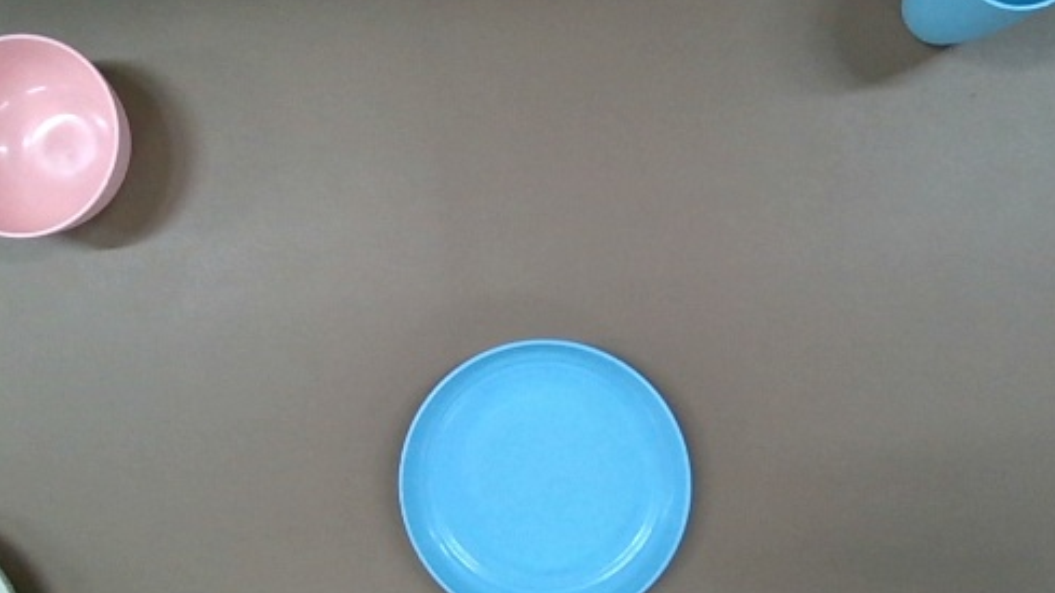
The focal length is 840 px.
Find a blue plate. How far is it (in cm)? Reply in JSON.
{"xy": [549, 486], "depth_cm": 58.5}
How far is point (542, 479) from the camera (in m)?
0.586
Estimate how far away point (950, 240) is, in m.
0.576
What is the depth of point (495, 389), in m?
0.585
